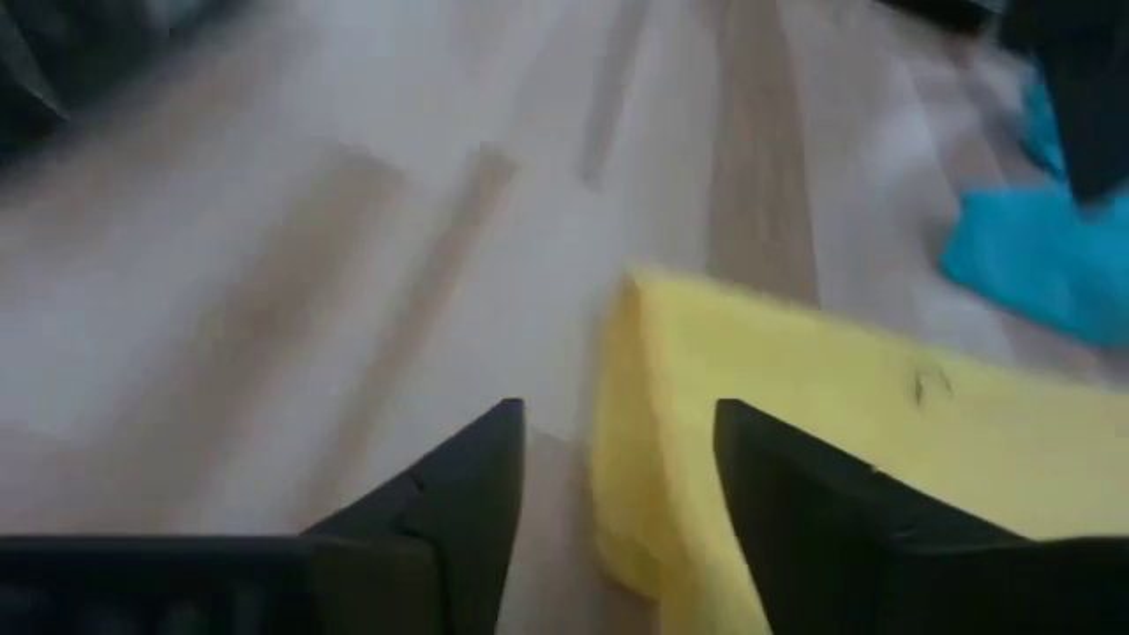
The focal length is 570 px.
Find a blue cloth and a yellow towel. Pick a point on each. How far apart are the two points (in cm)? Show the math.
Blue cloth: at (1036, 254), depth ~ 23.5 cm
Yellow towel: at (1006, 440), depth ~ 17.4 cm
Difference in the image plane ~ 8.8 cm
Depth difference = 23.5 - 17.4 = 6.1 cm
Total distance = sqrt(difference in the image plane**2 + depth difference**2) = sqrt(8.8**2 + 6.1**2) = 10.7 cm
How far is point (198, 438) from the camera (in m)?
0.116
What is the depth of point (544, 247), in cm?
17.7
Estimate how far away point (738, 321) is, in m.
0.159
